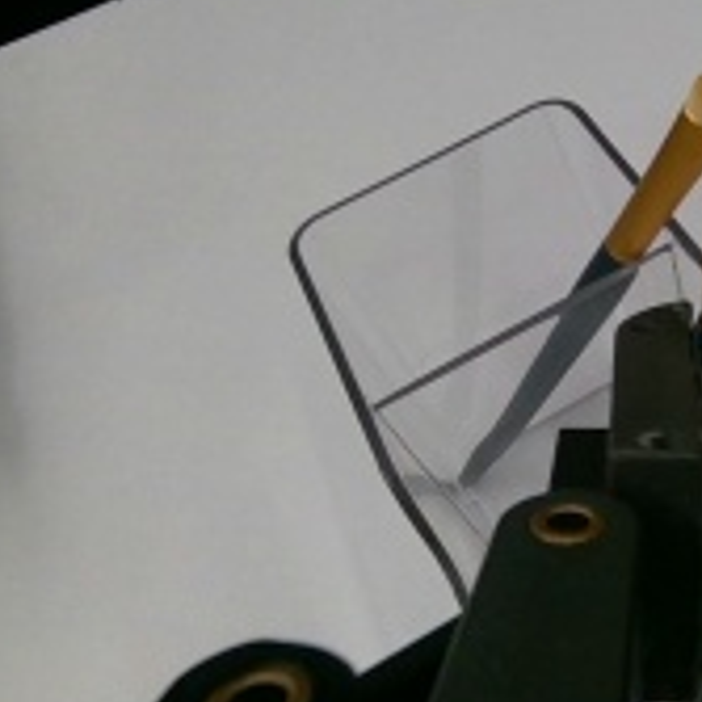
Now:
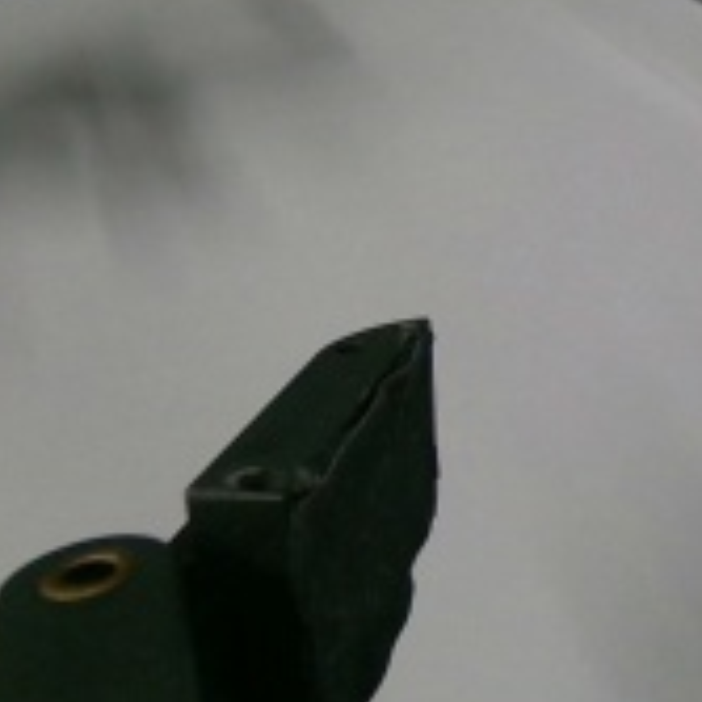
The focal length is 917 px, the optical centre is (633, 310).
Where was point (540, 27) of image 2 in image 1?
[274, 477]
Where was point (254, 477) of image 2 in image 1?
on the gripper
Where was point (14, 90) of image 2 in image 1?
out of view
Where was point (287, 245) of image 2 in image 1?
out of view
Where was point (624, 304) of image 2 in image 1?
out of view
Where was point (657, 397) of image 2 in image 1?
out of view
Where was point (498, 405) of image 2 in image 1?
out of view
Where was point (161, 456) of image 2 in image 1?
out of view
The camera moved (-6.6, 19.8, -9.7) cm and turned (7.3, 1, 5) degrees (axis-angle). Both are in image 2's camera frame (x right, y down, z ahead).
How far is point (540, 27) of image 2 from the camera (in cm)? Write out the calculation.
Same point in image 1: (274, 477)
Lens distortion: small
Without the rotation = (274, 477) rotated by (-7.3, -1, -5) degrees = (264, 636)
Disparity in y = 636 - 27 = 609 px
Pixels from centre = 636 - 310 = 326 px
Depth = (focal length * move down - pixels from centre * move ahead) / disparity = (917 * 19.8 - 326 * (-9.7)) / 609 = (18156.6 - (-3162.2)) / 609 = 21318.8 / 609 = 35.0 cm
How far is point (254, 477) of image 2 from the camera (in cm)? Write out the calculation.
Same point in image 1: it moves with the camera, so can't triangulate
Estimated depth ≈ 6.9 cm
